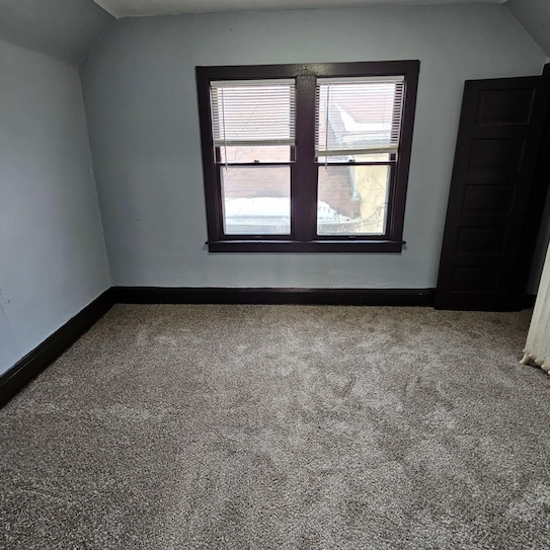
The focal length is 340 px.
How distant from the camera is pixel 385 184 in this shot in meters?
3.00

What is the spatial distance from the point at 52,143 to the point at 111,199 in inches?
27.1

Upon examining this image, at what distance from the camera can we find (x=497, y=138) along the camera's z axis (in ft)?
8.79

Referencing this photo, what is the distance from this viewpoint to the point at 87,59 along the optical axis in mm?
2660

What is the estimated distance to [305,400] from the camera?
6.91 ft

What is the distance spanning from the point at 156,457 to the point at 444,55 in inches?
130

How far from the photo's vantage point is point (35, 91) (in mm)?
2243

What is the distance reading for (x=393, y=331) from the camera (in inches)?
112

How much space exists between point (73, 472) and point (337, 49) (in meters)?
3.17

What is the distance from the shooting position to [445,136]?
2.79m

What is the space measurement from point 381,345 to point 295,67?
88.4 inches

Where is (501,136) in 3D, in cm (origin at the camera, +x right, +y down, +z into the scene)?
(175, -108, 267)

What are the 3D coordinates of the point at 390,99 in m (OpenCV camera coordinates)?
(0.92, -1.41, 2.73)

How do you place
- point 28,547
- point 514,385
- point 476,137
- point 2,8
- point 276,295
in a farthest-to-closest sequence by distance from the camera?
point 276,295 > point 476,137 > point 514,385 > point 2,8 > point 28,547

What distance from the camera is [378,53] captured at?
2598mm

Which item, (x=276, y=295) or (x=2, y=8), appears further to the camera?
(x=276, y=295)

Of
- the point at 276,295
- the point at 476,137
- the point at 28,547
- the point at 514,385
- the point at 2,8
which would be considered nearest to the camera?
the point at 28,547

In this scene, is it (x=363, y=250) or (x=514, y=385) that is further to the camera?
(x=363, y=250)

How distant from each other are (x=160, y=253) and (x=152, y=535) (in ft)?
7.53

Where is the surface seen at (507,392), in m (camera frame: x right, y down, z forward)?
(1.41, 0.70, 2.17)

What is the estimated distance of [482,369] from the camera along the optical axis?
2387 mm

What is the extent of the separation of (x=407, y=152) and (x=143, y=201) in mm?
2315

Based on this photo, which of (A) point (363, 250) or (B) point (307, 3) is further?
(A) point (363, 250)
